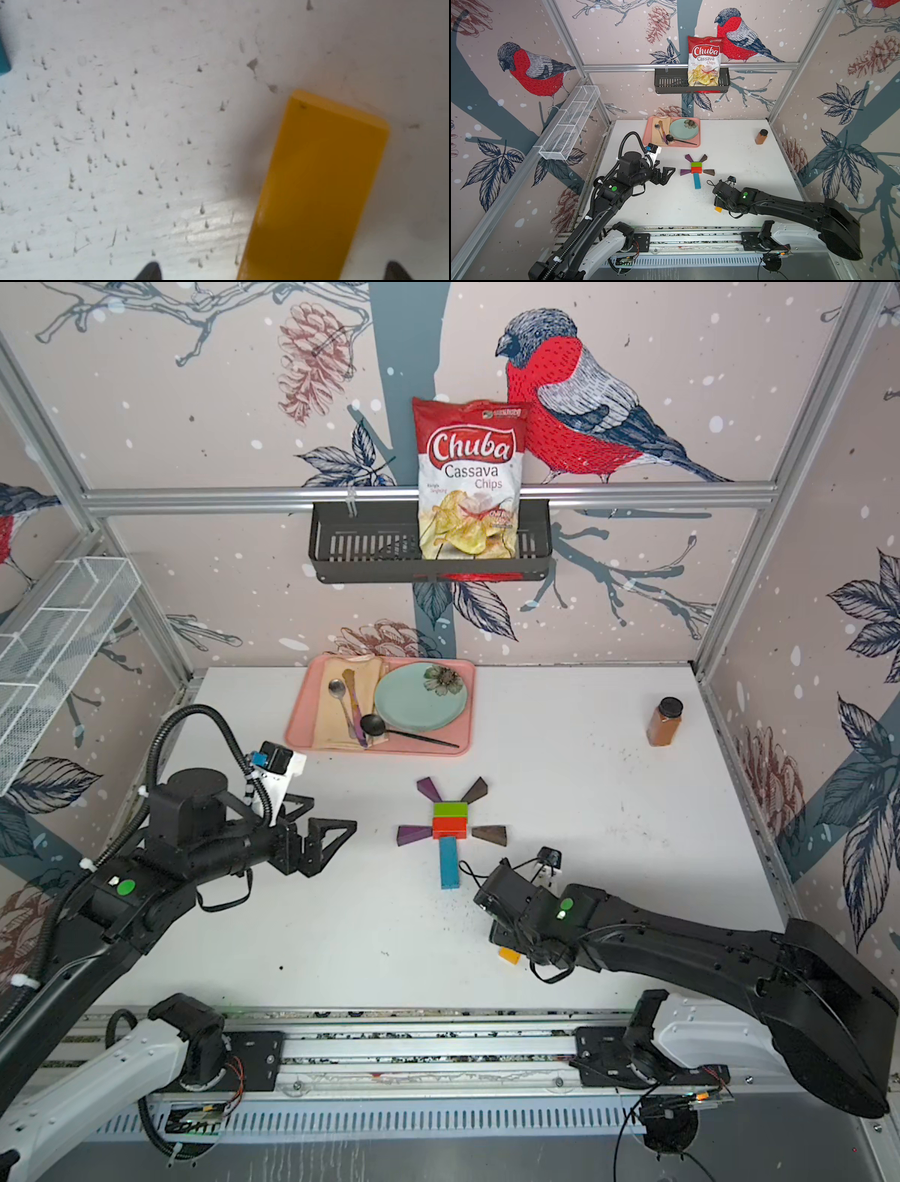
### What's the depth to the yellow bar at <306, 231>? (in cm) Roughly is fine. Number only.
10

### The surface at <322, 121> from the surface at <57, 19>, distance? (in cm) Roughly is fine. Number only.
10

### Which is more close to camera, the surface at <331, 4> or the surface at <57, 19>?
surface at <331, 4>

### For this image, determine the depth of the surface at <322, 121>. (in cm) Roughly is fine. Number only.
10

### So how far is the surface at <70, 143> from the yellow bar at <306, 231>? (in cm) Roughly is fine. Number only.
9

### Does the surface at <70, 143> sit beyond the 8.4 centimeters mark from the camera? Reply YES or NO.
YES

